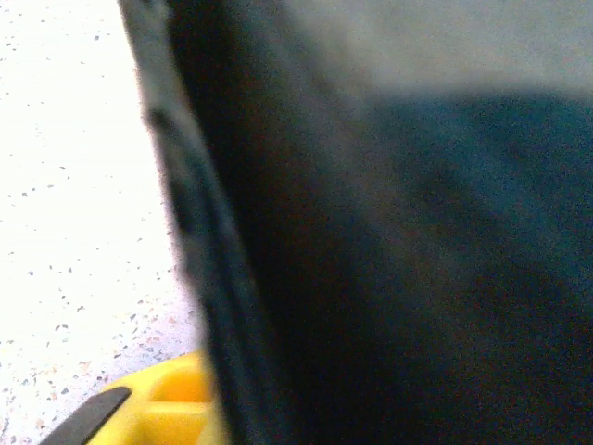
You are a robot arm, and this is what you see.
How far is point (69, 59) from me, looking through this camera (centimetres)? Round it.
Its depth is about 22cm.
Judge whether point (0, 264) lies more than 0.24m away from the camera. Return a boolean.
false
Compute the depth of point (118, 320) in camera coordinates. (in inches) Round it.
Roughly 6in.
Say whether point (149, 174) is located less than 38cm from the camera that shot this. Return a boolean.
true
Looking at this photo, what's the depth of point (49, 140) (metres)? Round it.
The depth is 0.20m.
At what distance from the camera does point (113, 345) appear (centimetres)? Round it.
The depth is 16cm.
